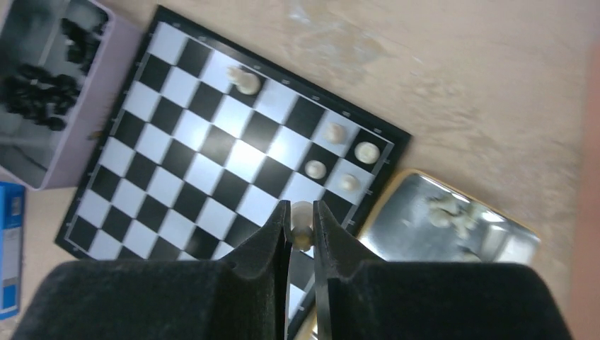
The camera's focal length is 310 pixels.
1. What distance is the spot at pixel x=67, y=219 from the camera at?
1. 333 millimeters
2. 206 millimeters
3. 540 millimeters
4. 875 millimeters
1
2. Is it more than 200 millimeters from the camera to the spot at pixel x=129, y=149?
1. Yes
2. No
1
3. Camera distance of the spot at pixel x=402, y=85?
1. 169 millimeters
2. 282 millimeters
2
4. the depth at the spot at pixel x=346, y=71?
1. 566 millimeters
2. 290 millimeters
2
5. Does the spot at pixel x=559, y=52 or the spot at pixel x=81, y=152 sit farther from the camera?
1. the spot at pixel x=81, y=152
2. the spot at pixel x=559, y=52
1
